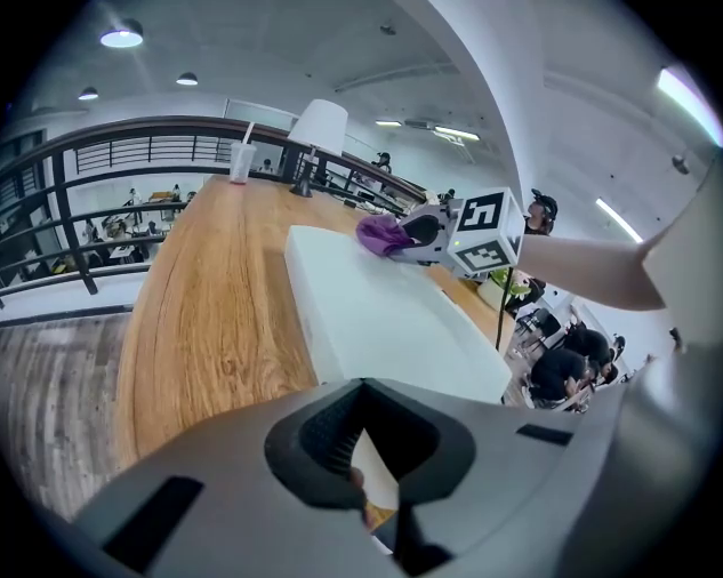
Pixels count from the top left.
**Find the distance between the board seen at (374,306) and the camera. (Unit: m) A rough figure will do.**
Around 0.17 metres.

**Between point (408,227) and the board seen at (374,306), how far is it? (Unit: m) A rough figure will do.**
Around 0.18 metres.

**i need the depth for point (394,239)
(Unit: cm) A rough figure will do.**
Around 27 centimetres.

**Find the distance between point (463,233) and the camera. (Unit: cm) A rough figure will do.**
Around 18 centimetres.

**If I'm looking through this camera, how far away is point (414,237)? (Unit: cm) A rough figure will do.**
Around 30 centimetres.

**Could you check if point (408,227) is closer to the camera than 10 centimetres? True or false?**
False.

